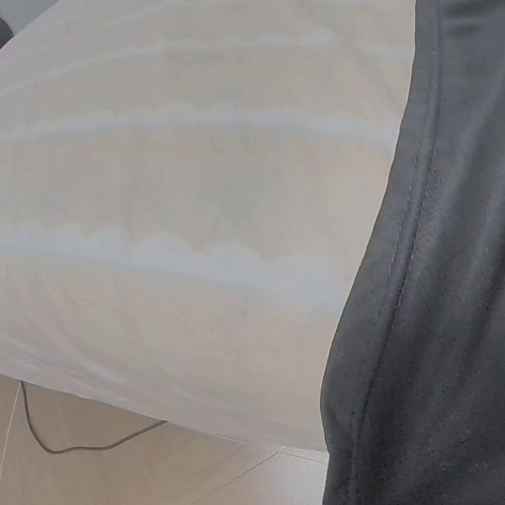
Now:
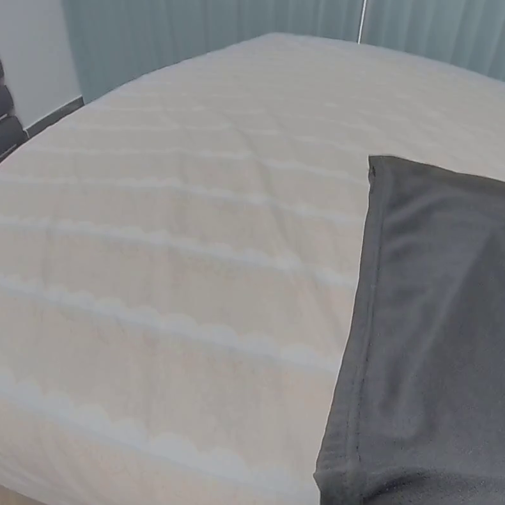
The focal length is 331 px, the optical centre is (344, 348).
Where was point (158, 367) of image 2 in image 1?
[147, 162]
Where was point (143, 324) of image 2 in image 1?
[131, 124]
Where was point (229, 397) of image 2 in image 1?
[239, 177]
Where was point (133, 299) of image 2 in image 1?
[121, 105]
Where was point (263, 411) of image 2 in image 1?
[287, 189]
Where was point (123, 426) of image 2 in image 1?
[98, 238]
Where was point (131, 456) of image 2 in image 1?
[107, 275]
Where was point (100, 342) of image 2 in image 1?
[79, 156]
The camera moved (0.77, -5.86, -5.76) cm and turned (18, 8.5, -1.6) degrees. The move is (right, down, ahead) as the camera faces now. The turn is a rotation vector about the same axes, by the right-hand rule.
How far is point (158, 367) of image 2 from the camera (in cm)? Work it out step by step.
Same point in image 1: (147, 162)
Lens distortion: too large to triangulate
Estimated depth: about 18.9 cm
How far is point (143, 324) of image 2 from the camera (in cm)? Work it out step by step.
Same point in image 1: (131, 124)
Lens distortion: too large to triangulate
Estimated depth: about 20.2 cm
